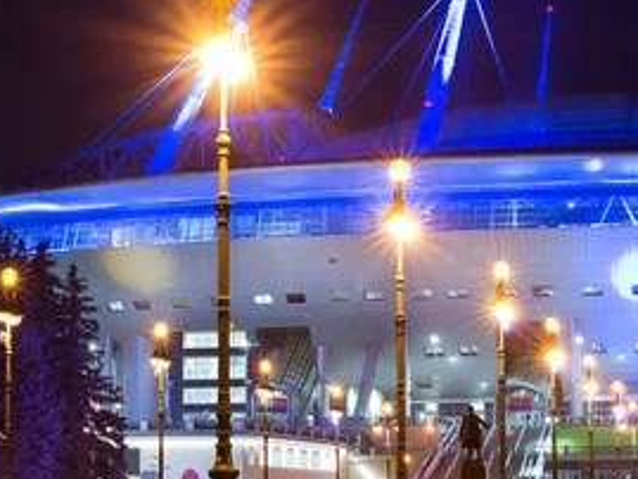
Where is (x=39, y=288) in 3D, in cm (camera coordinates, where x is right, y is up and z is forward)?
(-1163, -204, 7762)

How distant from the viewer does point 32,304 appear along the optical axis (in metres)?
75.8

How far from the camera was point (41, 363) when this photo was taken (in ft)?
230

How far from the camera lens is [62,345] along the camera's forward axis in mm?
77665

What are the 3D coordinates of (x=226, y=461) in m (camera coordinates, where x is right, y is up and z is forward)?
(-1.34, -3.19, 27.15)

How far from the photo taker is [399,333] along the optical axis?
3857cm

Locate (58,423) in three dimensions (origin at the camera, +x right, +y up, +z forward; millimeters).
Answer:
(-9967, -7037, 71545)

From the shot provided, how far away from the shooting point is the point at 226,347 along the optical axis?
2853cm

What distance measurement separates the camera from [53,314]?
79016 millimetres

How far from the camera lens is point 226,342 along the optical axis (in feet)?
93.6

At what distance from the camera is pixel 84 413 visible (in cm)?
7628

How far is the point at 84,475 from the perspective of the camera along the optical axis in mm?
75755
